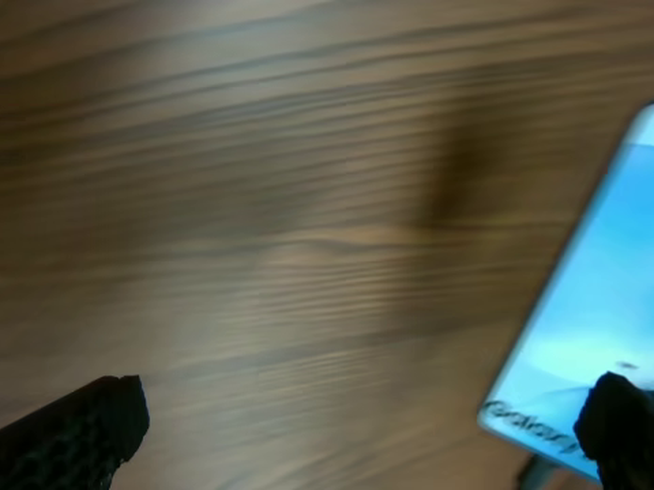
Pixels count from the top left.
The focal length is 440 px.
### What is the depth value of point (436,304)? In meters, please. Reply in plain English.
The range from the camera to point (436,304) is 0.288 m.

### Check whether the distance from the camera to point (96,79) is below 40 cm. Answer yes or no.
Yes

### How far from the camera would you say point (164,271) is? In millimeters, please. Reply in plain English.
The distance between the lens and point (164,271) is 221 mm.

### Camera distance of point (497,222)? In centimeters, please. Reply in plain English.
The z-distance from the camera to point (497,222) is 28.0 cm.

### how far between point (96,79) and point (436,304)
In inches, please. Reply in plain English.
In the real scene, point (96,79) and point (436,304) are separated by 8.8 in, point to point.

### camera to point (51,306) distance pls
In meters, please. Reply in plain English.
The distance between the lens and point (51,306) is 0.209 m.

